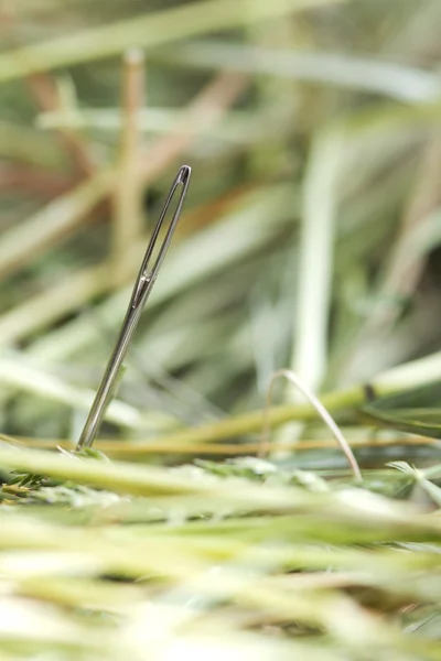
Who's farther from the camera here, the thin stem near column 129, row 168 or the metal needle near column 133, row 309?
Answer: The thin stem
What's the spatial distance between the metal needle near column 133, row 309 and the thin stem near column 129, row 168?
Answer: 64 millimetres
Does the surface at column 346, row 137 fall at a range of less than 100 millimetres from the camera?
Answer: No
At what distance from the camera does the surface at column 286, row 279 appear?
Answer: 182 millimetres
